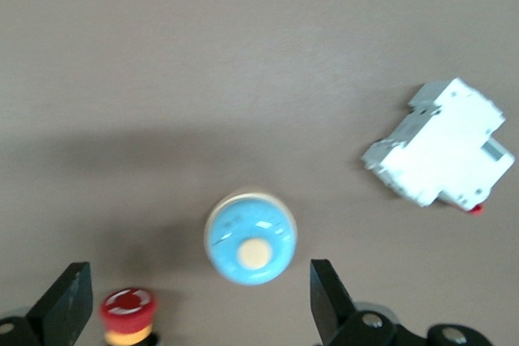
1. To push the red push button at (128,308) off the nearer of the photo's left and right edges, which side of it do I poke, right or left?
Right.
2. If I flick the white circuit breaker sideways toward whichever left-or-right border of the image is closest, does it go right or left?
Right.
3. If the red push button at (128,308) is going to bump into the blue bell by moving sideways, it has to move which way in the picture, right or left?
Right.
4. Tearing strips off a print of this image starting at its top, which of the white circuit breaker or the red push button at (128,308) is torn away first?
The white circuit breaker.
